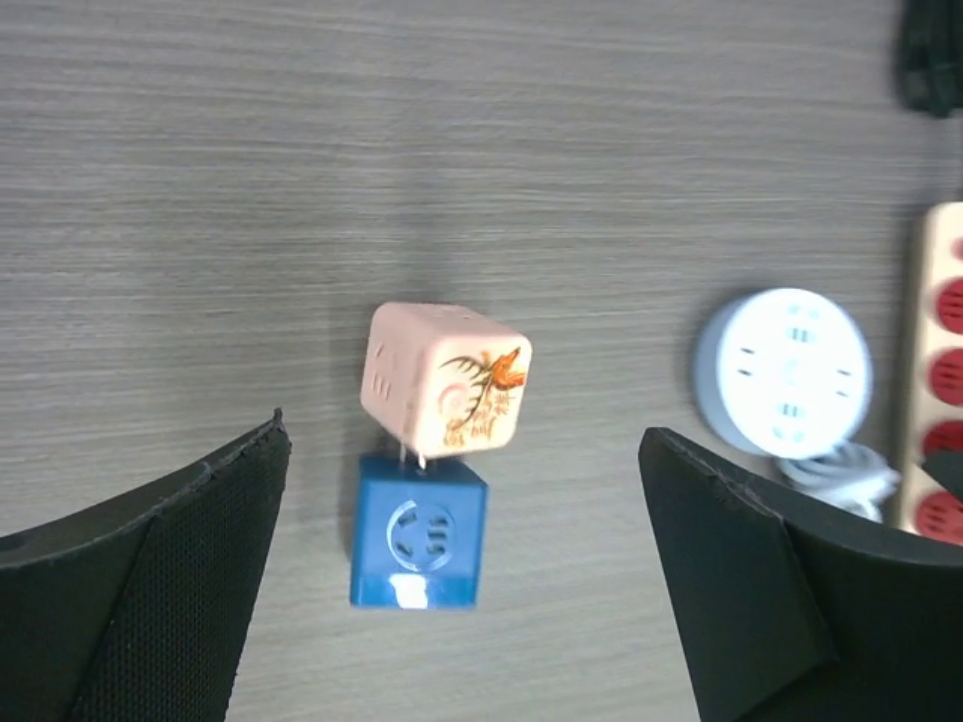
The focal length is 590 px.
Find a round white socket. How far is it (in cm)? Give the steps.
Pixel: (780, 369)
Edges: (694, 373), (870, 373)
Apparent size = 870 - 694 = 176 px
Actual size ≈ 10.7 cm
Depth = focal length × actual size / apparent size = 590 × 10.7 / 176 = 35.9 cm
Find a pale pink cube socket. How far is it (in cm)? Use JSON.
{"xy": [446, 369], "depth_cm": 23.5}
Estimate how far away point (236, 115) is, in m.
0.30
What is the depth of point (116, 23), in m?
0.29
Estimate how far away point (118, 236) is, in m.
0.29
